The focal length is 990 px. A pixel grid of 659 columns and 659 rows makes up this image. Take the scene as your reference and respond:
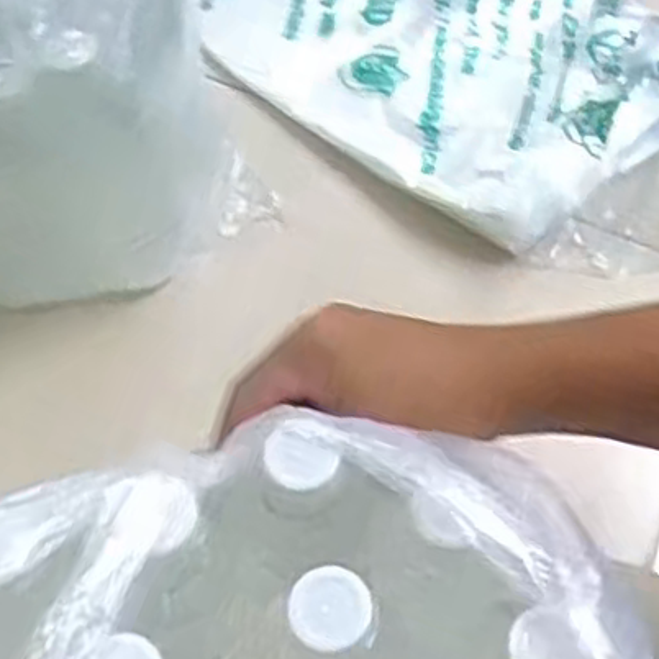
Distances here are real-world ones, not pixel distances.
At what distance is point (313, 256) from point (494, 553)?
31.6 centimetres

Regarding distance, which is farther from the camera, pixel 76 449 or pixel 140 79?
pixel 76 449

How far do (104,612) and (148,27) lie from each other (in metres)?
0.299

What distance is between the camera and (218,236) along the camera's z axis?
613mm

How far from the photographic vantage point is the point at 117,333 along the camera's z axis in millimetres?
636

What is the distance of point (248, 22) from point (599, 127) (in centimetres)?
27.6

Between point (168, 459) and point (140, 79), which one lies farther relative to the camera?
point (168, 459)

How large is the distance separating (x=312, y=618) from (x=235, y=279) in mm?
321

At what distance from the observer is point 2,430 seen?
653 millimetres

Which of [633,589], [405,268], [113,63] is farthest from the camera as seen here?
[633,589]

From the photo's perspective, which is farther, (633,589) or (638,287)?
(633,589)

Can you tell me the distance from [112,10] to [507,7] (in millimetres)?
322

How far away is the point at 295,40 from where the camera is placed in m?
0.689

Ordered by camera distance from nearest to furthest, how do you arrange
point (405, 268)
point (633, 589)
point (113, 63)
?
point (113, 63) → point (405, 268) → point (633, 589)

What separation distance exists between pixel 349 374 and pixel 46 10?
227mm

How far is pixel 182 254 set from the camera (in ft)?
1.996

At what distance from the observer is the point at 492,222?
597 millimetres

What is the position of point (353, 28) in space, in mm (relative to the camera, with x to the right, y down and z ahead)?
(17, -215, 691)

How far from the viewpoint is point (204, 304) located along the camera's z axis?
0.624 m

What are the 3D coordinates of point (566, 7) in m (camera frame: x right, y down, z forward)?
(0.169, -0.229, 0.686)

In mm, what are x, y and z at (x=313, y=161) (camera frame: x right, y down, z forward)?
(-10, -110, 638)

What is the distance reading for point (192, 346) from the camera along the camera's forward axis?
2.086ft

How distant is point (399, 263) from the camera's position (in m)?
0.616
